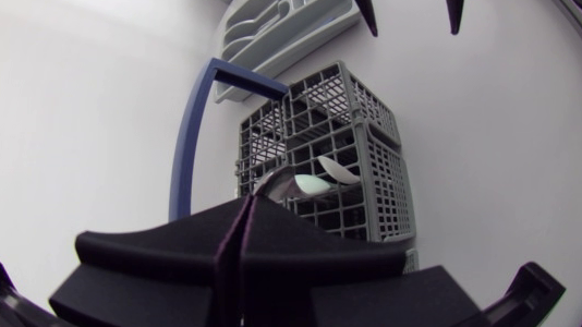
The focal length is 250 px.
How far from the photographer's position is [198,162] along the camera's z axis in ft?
2.046

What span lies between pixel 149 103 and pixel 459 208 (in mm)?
803

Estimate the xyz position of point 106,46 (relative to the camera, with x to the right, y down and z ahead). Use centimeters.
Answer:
(-60.2, -37.4, 57.6)

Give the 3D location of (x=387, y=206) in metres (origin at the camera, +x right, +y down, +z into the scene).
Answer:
(0.077, 0.035, 0.184)

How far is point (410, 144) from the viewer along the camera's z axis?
0.257 meters

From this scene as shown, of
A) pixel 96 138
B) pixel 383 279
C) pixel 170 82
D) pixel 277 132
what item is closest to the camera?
pixel 383 279

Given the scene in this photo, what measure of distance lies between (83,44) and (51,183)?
464 mm

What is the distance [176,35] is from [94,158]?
0.614m

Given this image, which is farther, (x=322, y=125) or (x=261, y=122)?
(x=261, y=122)

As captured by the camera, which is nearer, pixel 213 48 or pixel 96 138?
pixel 96 138

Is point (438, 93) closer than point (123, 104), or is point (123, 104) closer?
point (438, 93)

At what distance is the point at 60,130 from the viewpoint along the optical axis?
428 mm

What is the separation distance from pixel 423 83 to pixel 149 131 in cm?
70.0

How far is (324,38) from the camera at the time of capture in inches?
14.19

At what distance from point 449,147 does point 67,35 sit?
3.228 ft

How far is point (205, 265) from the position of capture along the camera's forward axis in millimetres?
38

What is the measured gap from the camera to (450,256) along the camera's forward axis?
7.82 inches

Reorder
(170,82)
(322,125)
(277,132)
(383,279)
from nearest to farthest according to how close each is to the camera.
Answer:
(383,279)
(322,125)
(277,132)
(170,82)

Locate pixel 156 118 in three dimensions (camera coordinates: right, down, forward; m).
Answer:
(-0.415, -0.134, 0.674)

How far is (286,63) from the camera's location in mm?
414

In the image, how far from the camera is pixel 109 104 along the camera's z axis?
1.835 ft

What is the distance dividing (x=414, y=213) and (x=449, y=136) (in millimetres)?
88

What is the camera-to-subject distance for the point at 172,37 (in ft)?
2.639
